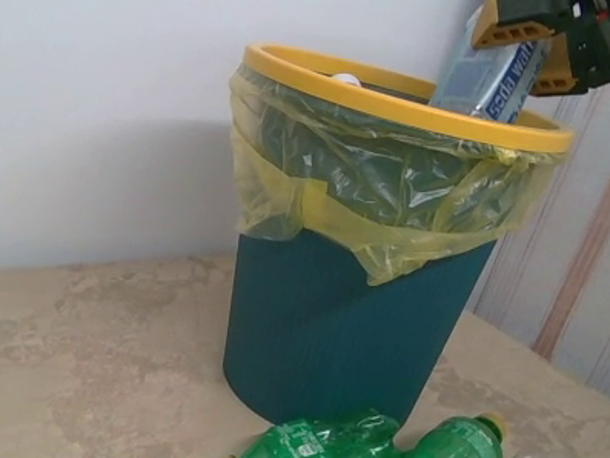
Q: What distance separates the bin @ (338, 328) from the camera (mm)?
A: 484 mm from the camera.
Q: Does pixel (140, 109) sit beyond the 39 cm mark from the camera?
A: Yes.
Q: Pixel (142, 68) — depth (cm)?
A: Looks like 71 cm.
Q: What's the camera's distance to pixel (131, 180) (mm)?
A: I'd estimate 757 mm.
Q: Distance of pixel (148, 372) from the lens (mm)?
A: Somewhere near 560 mm.
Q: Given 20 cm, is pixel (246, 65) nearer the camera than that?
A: No.
